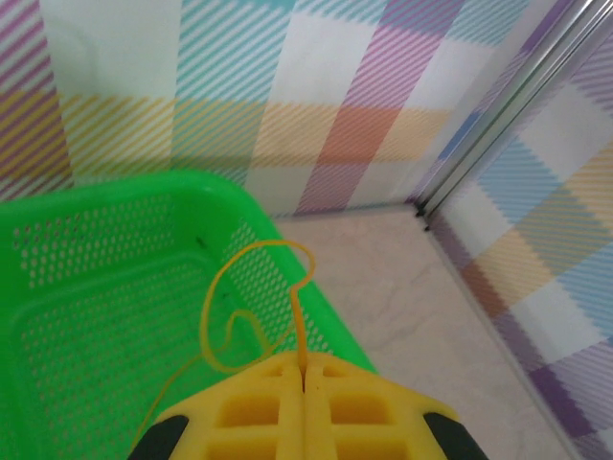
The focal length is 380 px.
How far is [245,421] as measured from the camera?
0.239ft

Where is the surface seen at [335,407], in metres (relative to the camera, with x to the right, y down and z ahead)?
(0.006, 0.033, 0.070)

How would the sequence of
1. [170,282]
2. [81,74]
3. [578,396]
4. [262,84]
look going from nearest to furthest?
[81,74]
[262,84]
[170,282]
[578,396]

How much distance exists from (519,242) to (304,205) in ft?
1.02

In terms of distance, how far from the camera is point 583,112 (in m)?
0.44

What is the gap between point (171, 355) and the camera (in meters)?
0.35

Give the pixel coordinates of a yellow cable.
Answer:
(299, 321)

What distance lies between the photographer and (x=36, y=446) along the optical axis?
27.6 centimetres

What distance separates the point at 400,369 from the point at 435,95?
325 millimetres

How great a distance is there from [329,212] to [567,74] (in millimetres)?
340

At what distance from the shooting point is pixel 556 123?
469 mm

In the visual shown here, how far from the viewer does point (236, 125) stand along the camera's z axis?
0.38 meters

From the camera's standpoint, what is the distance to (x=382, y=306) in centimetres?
46.7

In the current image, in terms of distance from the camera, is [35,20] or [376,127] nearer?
[35,20]

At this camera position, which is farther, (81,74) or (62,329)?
(62,329)

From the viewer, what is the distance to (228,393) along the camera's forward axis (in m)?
0.07

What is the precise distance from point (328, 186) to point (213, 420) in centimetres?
46.7

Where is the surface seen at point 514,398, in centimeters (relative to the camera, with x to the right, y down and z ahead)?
(25.6, 20.0, 44.6)

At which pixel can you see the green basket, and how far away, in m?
(115, 187), 0.329 m
